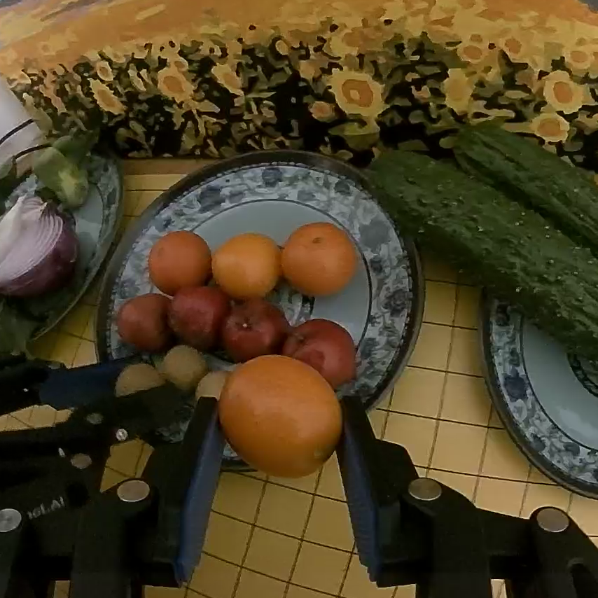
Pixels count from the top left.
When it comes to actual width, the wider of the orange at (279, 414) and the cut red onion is the cut red onion.
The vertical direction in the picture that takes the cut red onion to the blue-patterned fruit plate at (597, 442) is down.
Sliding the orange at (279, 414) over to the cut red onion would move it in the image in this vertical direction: up.
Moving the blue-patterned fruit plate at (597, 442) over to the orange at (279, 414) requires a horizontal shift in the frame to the left.
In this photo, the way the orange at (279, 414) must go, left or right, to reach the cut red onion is left.
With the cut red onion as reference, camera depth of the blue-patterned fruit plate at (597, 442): closer.
